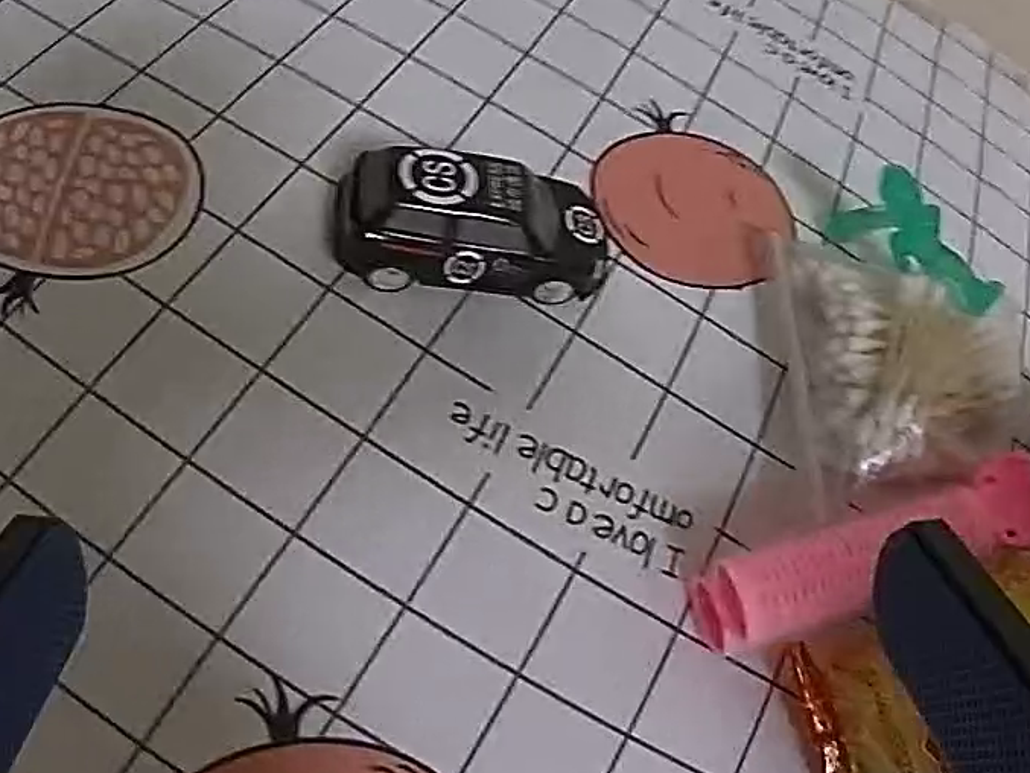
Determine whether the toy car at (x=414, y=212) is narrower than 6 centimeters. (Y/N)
Y.

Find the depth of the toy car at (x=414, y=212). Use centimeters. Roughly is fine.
22 centimeters.

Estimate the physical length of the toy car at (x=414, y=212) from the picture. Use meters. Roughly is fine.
0.07 meters.

